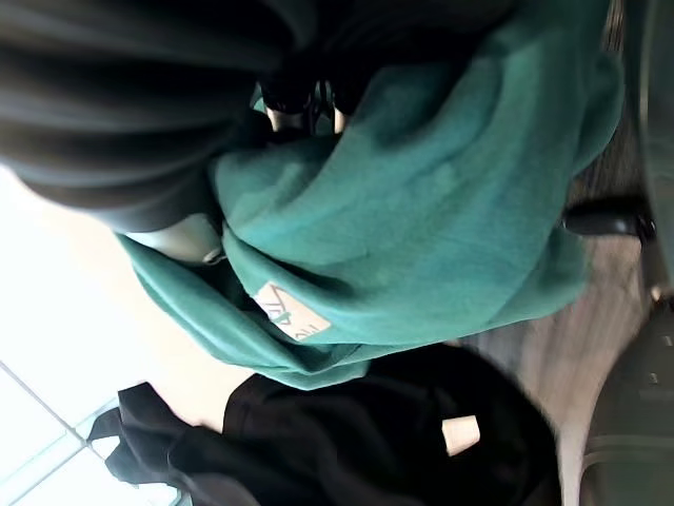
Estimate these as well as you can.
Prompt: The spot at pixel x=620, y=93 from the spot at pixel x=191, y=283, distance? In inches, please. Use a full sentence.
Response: From the spot at pixel x=620, y=93 to the spot at pixel x=191, y=283 it is 4.9 inches.

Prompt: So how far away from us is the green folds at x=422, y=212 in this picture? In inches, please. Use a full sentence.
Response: The camera sees the green folds at x=422, y=212 at a depth of 2.5 inches.

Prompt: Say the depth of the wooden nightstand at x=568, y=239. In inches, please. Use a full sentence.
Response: I can't spot any wooden nightstand.

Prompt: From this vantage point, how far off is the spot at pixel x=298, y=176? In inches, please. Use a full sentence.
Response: The distance between the lens and the spot at pixel x=298, y=176 is 2.7 inches.

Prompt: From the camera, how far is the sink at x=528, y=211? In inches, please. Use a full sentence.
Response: The camera can't see the sink from here.

